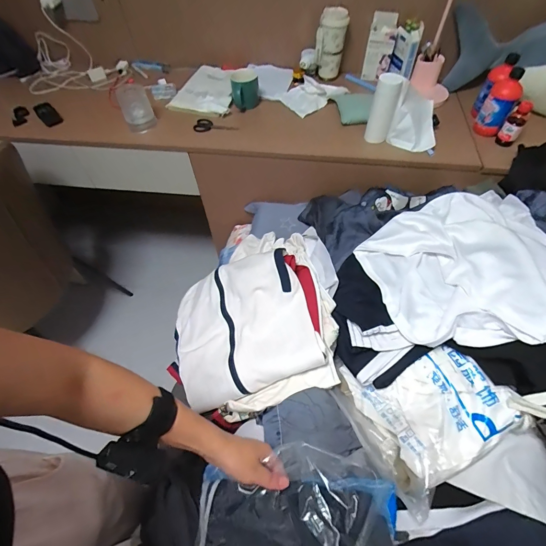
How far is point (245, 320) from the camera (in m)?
0.66
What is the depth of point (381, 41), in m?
1.02
